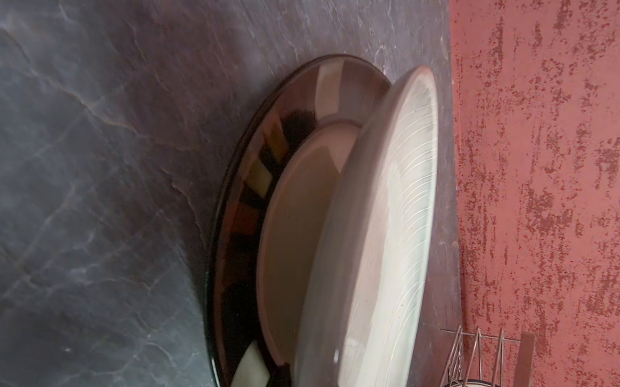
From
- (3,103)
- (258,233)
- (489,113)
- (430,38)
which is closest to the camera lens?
(3,103)

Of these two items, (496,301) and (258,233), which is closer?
(258,233)

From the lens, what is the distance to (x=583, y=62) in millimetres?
348

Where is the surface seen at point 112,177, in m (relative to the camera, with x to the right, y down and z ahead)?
(-0.069, -0.005, 0.099)

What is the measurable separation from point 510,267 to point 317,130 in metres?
0.497

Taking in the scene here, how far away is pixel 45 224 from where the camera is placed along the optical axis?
0.086 meters

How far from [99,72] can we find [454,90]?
1.489 feet

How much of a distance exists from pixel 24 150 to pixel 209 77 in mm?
68

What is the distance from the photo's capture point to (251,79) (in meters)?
0.142

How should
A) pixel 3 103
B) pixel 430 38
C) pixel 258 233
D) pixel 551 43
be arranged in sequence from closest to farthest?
1. pixel 3 103
2. pixel 258 233
3. pixel 430 38
4. pixel 551 43

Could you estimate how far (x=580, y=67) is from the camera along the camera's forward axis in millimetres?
351

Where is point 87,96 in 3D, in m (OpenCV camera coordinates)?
(-0.072, -0.029, 0.094)

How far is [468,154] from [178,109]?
45.9 centimetres

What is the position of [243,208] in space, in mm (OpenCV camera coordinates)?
(-26, 6, 113)

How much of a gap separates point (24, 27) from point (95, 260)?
6.7 centimetres

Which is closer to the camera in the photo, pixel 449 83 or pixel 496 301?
pixel 449 83

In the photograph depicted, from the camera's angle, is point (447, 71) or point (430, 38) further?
point (447, 71)

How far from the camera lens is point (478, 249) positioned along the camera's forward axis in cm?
51.4

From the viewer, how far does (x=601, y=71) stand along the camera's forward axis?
0.342 m

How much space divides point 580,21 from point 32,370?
0.513 m

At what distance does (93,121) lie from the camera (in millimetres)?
95

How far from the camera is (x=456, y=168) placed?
0.482m

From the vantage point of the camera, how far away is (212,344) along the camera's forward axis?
10.0 centimetres
